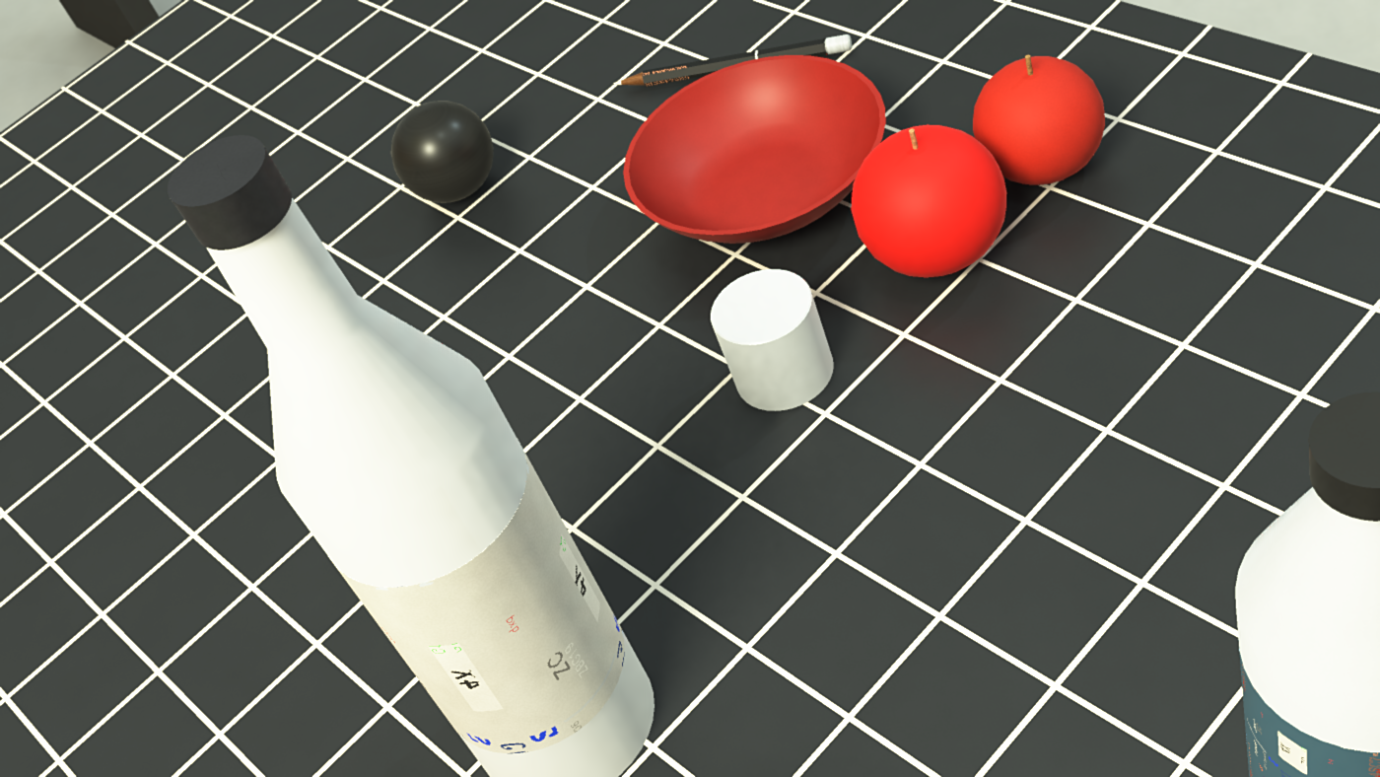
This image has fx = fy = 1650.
the depth at the bottle at (421, 493)? (Unit: mm) Reply in plain English.
Answer:
That's 521 millimeters.
the depth at the cylinder at (773, 339)? (Unit: mm) Reply in plain English.
Answer:
That's 726 millimeters.
the depth at the ball at (442, 151)? (Unit: mm) Reply in plain English.
Answer:
That's 896 millimeters.
the depth at the surface at (826, 156)? (Unit: mm) Reply in plain English.
Answer:
That's 866 millimeters.
the depth at the bowl at (755, 148)? (Unit: mm) Reply in plain English.
Answer:
That's 887 millimeters.
the depth at the surface at (53, 761)? (Unit: mm) Reply in plain English.
Answer:
That's 741 millimeters.
What's the 3D distance the bowl at (755, 148) to the ball at (442, 151)? (Unit: mm) Reply in plain English.
Answer:
My estimate is 170 millimeters.
Checking: how far is the bottle at (421, 493) from the cylinder at (773, 339)? (Unit: mm) Reply in plain English.
Answer:
About 245 millimeters, straight-line.
